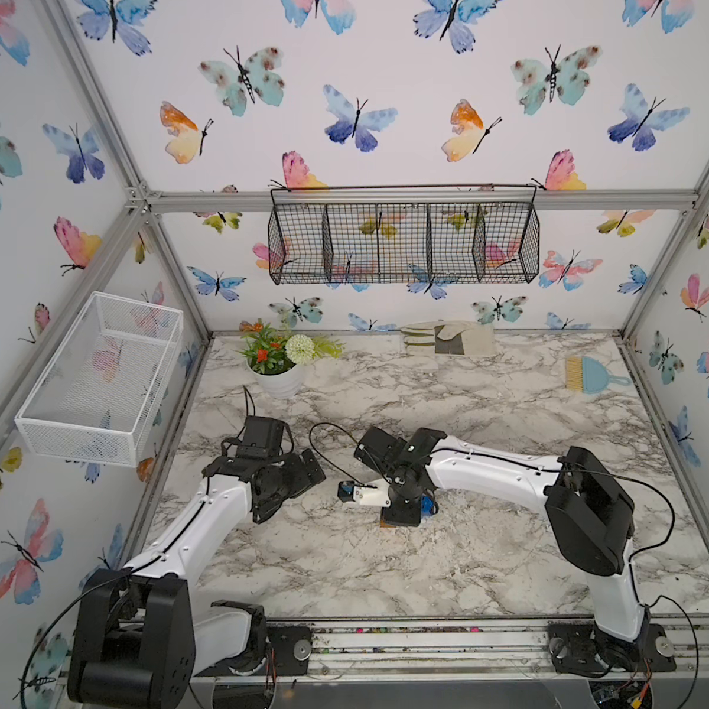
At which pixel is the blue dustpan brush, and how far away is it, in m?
(586, 375), 1.138 m
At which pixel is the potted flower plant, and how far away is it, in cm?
(275, 358), 98.0 cm
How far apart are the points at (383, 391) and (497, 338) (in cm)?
36.2
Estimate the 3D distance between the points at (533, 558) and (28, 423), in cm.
85.2
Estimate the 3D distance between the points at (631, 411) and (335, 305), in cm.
79.2
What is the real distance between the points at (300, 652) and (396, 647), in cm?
16.2
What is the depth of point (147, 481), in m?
1.004
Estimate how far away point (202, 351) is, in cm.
125.9
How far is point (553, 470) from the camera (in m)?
0.522
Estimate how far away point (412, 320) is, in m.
1.249
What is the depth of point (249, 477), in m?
0.604
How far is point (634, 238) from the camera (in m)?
1.042
